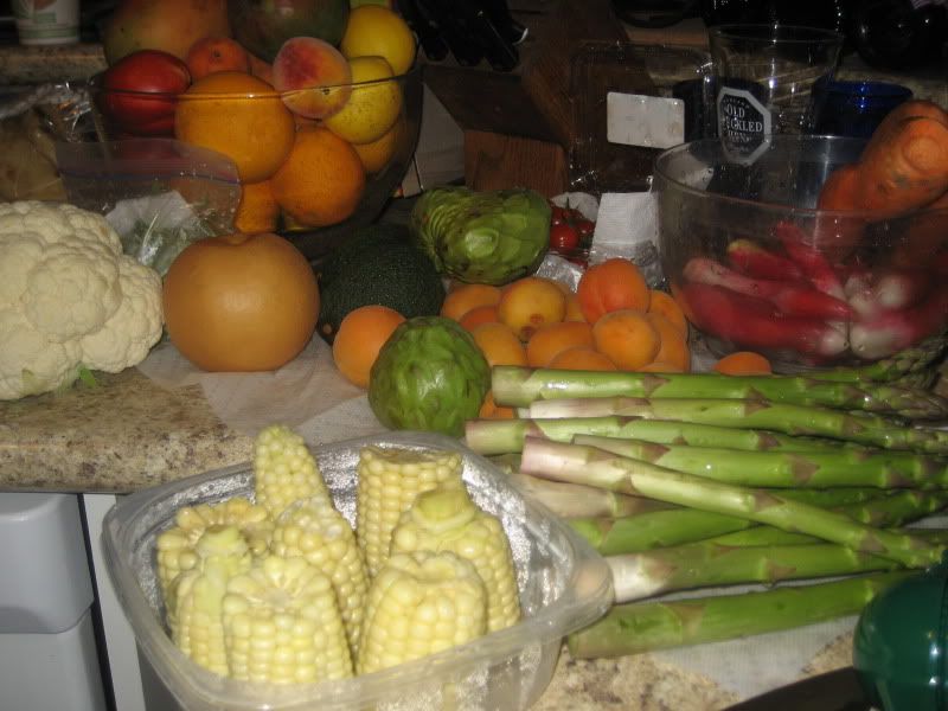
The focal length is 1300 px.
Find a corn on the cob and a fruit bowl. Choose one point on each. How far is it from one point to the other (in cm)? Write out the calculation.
Corn on the cob: at (327, 555), depth ≈ 57.8 cm
Fruit bowl: at (286, 146), depth ≈ 89.7 cm
Gap across the image ≈ 24.2 cm
Depth gap = 89.7 − 57.8 = 31.9 cm
Straight-line distance = √(gap across the image² + depth gap²) = √(24.2² + 31.9²) = 40.0 cm
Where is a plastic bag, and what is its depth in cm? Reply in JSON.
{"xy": [153, 193], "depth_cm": 91.8}
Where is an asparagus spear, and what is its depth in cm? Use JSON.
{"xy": [635, 429], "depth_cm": 68.5}
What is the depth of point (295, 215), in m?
0.939
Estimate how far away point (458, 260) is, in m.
0.896
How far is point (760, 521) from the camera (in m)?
0.650
